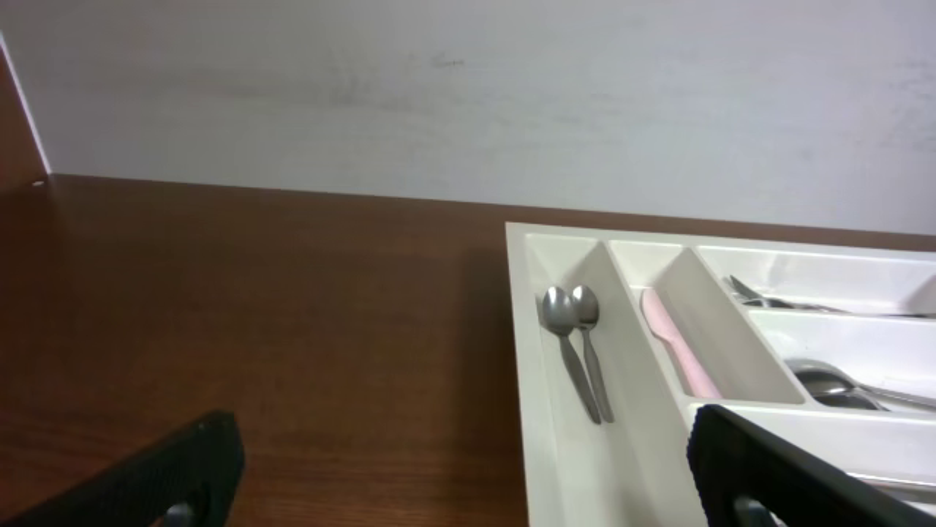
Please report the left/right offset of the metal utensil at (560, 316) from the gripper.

75 mm to the right

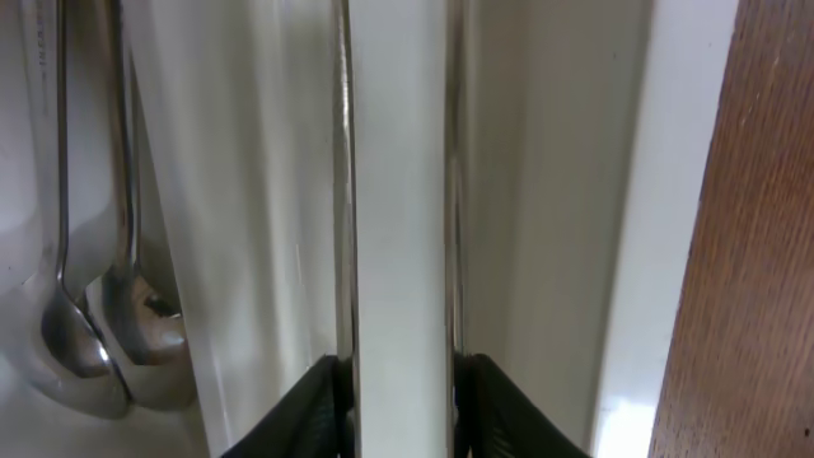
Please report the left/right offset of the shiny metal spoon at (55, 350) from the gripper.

120 mm to the left

